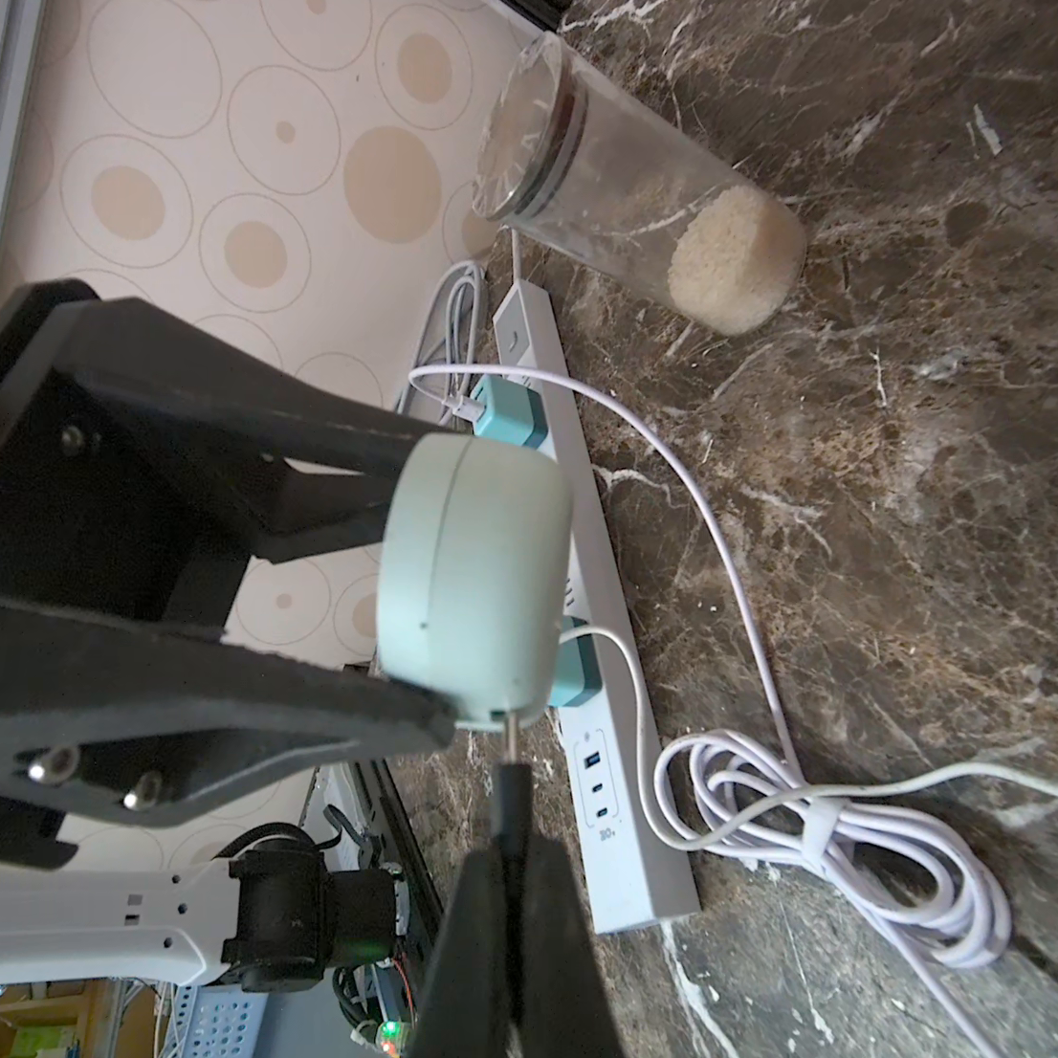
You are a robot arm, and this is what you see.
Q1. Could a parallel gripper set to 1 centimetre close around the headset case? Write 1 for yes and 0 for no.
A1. 0

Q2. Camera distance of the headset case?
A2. ~9 centimetres

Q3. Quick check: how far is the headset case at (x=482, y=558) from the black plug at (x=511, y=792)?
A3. ~3 centimetres

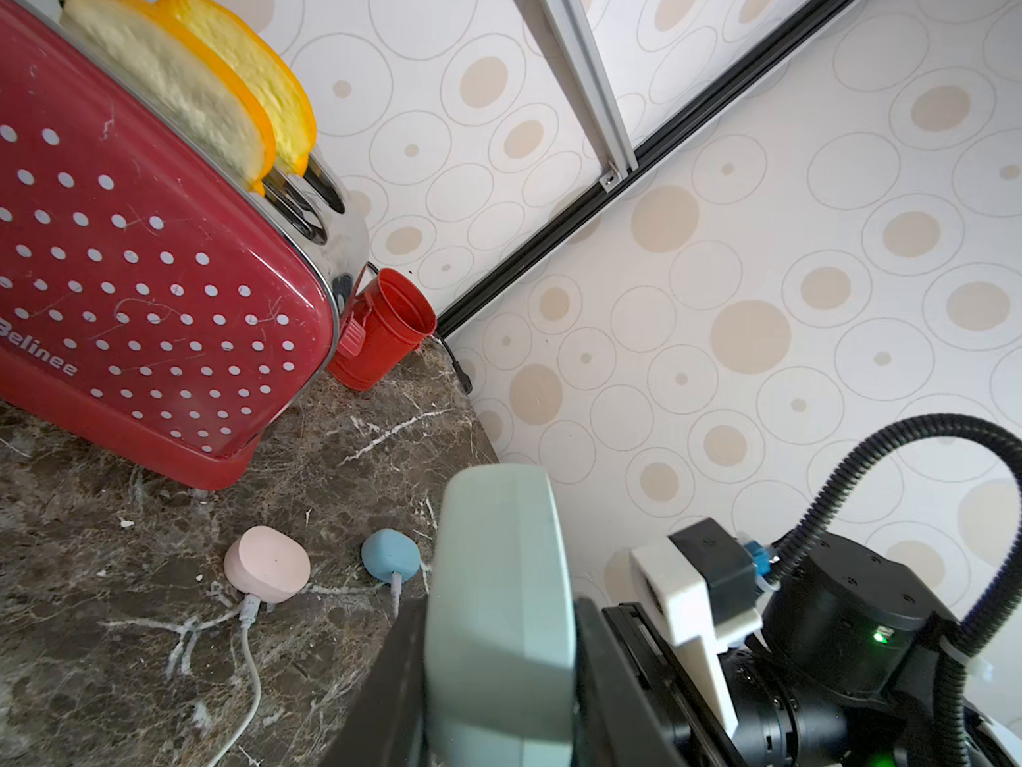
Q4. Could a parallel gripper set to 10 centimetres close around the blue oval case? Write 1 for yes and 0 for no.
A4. 1

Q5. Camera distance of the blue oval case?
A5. ~42 centimetres

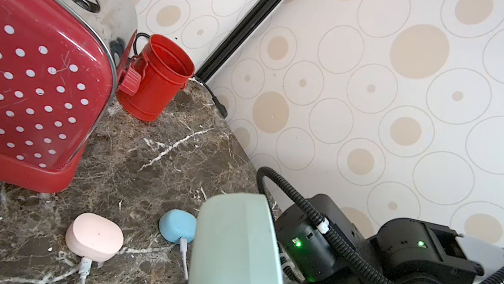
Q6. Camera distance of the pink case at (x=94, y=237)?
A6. ~32 centimetres

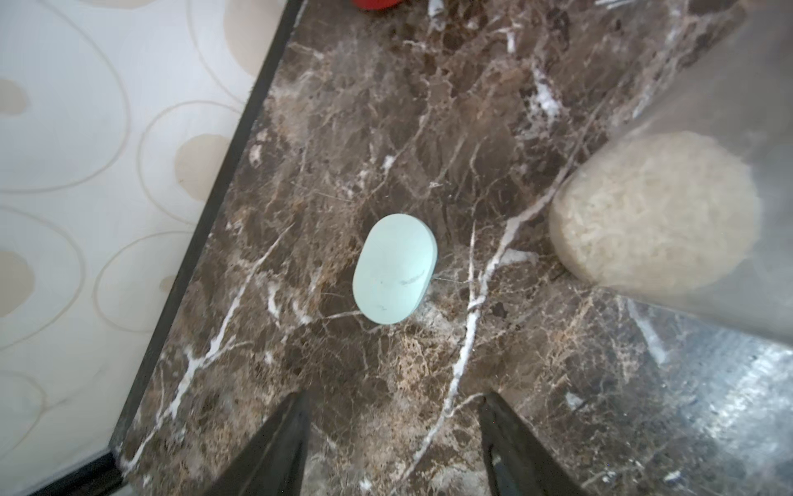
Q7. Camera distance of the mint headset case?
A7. ~15 centimetres

